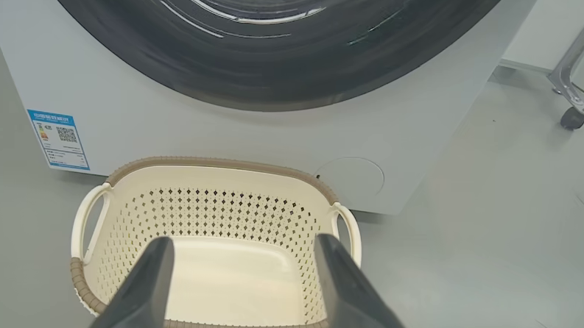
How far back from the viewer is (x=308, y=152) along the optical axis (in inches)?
18.97

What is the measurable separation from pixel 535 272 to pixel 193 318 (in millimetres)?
524

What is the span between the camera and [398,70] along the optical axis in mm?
363

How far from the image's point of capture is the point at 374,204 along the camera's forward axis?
554 mm

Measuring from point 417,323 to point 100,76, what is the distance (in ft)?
1.625

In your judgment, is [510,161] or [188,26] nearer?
[188,26]

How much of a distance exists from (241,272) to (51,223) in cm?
27.5

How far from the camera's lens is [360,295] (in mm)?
81

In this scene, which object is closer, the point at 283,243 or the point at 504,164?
the point at 283,243

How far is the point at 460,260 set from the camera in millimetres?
577

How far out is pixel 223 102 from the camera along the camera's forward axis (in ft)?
1.246

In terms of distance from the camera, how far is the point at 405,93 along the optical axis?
42.5 centimetres

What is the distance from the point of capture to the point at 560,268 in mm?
619

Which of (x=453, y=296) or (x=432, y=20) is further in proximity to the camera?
(x=453, y=296)

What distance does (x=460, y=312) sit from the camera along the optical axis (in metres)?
0.507

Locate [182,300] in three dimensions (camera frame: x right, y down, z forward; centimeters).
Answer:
(-13.2, 16.7, 41.8)

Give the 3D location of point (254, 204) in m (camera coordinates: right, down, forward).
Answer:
(-0.048, 0.053, 0.456)

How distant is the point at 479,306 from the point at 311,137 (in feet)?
1.082

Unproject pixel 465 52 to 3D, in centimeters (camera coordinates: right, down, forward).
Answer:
(17.2, -11.1, 39.4)

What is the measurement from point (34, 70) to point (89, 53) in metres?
0.080

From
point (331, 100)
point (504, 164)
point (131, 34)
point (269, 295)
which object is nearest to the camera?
point (131, 34)

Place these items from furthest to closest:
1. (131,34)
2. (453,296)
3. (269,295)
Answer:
(453,296)
(269,295)
(131,34)

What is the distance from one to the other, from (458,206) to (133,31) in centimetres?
58.5
